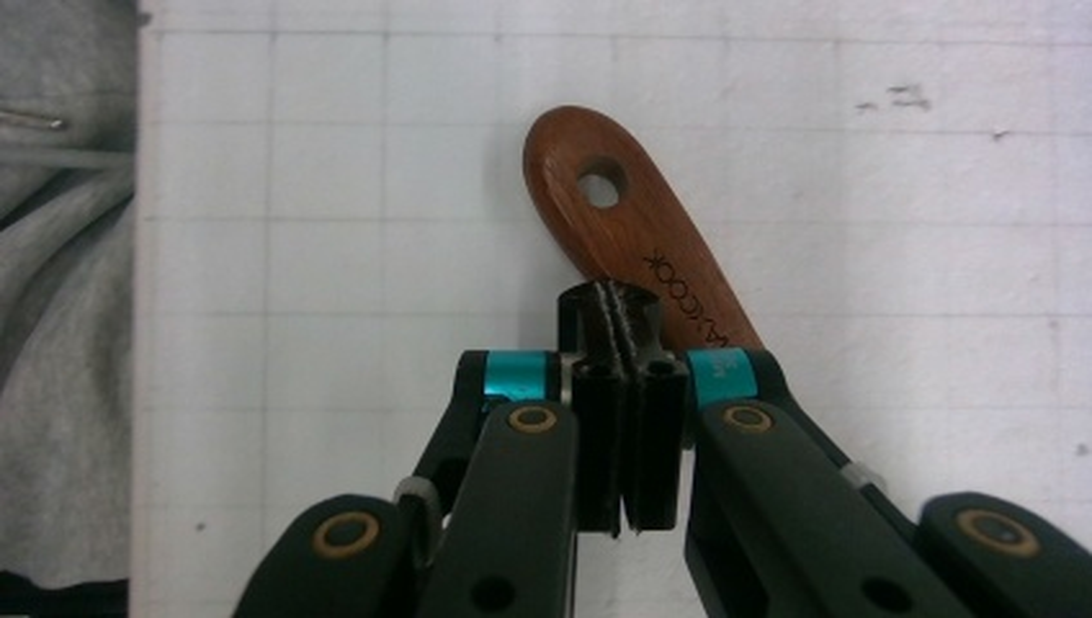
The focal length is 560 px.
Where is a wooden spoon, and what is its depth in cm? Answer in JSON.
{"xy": [632, 240], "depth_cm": 9.8}
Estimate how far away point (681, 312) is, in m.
0.10
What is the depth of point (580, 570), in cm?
11.5
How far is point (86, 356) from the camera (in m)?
0.19
